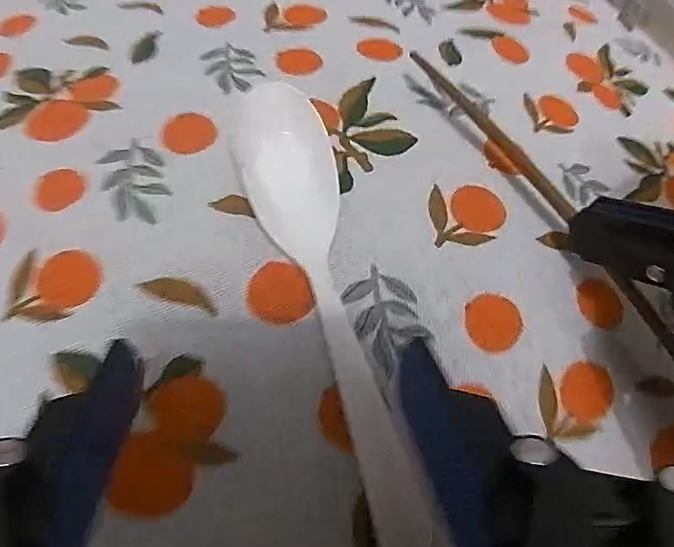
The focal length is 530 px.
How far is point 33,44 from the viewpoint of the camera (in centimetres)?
20.3

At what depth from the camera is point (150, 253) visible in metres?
0.16

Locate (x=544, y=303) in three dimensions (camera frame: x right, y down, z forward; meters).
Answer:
(0.071, 0.012, 0.171)

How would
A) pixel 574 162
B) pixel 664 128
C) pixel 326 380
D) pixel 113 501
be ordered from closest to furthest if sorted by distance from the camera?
pixel 113 501 → pixel 326 380 → pixel 574 162 → pixel 664 128

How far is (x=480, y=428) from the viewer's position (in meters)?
0.09

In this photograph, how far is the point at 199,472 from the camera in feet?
0.42

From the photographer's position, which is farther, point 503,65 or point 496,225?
point 503,65

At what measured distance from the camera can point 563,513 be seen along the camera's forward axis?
0.216 feet

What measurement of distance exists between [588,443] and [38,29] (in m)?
0.29

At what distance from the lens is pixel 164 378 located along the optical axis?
0.14m

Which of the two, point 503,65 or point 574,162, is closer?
point 574,162

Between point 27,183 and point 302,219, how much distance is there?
101 millimetres

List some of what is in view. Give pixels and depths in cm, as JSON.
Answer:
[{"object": "chopstick", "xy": [492, 139], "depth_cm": 20.5}, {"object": "white spoon", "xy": [299, 190], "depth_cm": 16.7}]

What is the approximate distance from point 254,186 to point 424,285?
0.06m

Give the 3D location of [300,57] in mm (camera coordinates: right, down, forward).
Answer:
(-15, -94, 216)

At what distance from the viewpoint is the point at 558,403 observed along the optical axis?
15.3 cm

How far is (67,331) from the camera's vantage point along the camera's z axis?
14.2cm

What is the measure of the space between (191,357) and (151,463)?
33mm
